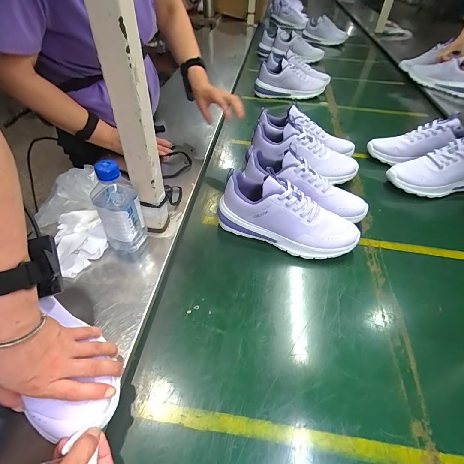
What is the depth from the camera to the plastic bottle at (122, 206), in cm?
45.8
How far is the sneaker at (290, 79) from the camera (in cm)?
106.4
